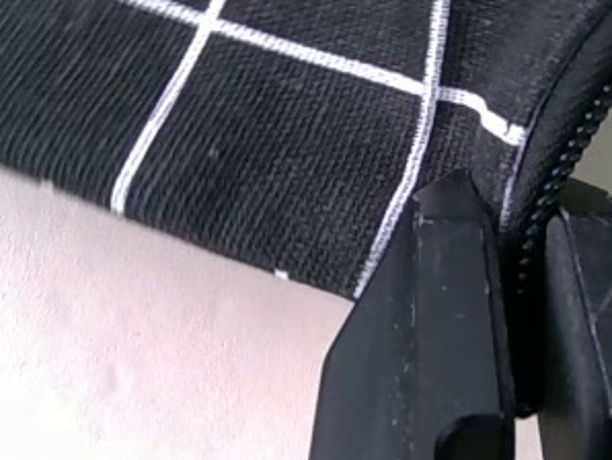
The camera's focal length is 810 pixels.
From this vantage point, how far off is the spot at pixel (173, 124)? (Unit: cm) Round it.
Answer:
12
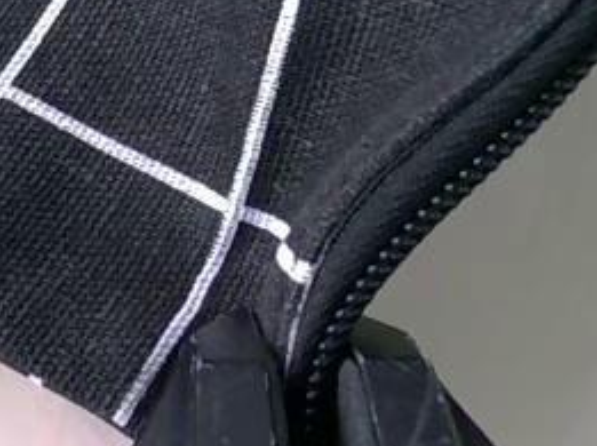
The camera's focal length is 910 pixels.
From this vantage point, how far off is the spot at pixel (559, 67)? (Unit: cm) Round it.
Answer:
8
